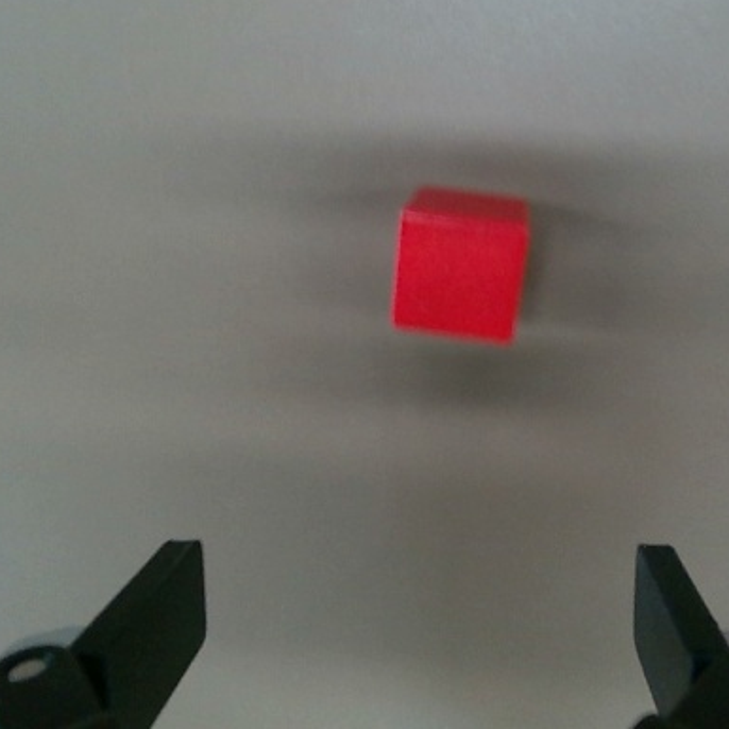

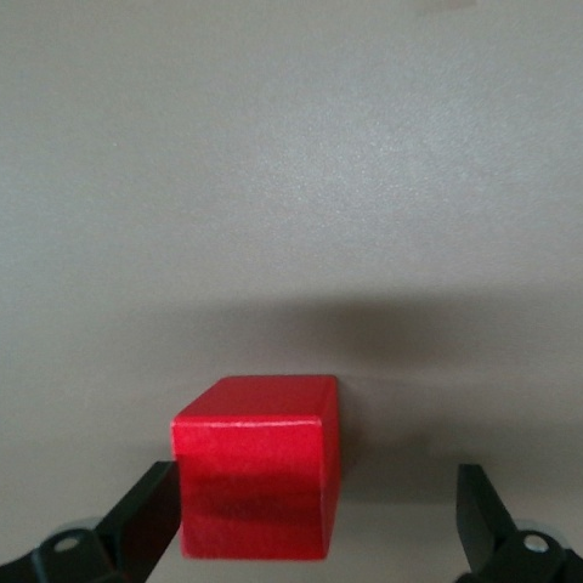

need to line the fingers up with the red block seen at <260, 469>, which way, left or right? left
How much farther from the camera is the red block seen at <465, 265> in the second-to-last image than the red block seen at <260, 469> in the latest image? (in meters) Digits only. 0.133
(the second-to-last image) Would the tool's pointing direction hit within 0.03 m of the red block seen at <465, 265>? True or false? False
